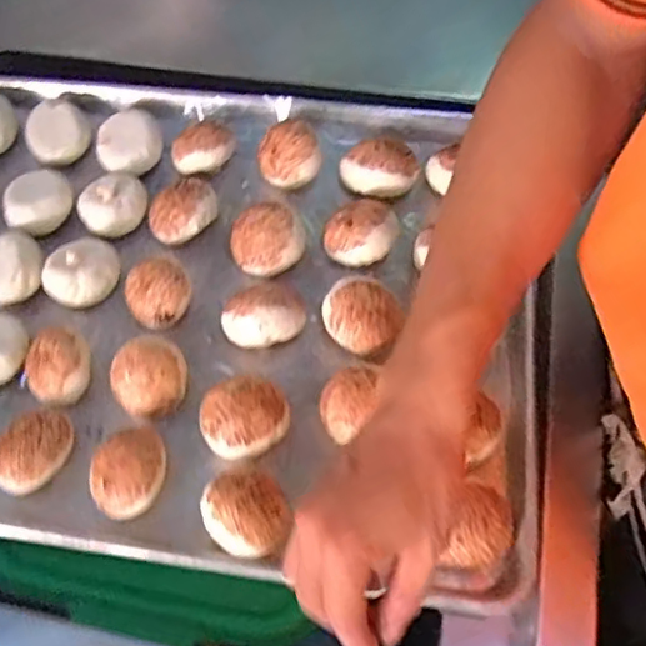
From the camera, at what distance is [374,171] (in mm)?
605

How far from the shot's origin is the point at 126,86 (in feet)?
2.152

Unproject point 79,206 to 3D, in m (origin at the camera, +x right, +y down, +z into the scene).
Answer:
(-0.206, -0.097, 0.584)

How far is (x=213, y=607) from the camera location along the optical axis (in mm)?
526

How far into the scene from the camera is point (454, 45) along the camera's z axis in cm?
88.3

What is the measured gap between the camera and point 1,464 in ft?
1.520

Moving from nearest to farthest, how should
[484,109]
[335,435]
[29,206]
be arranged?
[484,109]
[335,435]
[29,206]

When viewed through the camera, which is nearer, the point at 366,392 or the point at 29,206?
the point at 366,392

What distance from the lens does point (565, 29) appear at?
1.293 feet

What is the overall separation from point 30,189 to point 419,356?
38.1 cm

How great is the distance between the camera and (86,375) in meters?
0.509

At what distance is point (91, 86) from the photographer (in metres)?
0.654

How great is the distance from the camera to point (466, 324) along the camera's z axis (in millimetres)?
375

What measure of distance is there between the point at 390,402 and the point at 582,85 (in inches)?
7.47

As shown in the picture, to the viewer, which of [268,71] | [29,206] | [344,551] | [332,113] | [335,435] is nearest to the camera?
[344,551]

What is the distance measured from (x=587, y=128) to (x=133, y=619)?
1.435ft

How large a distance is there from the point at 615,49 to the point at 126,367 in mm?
351

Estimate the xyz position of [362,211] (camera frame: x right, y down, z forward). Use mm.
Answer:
(28, -86, 569)

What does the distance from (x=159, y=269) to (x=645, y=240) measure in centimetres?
32.4

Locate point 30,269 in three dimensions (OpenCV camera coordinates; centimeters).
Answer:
(-23.2, -4.2, 54.3)

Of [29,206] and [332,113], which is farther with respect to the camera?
[332,113]

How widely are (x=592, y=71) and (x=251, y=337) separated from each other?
271mm

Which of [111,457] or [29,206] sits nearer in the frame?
[111,457]
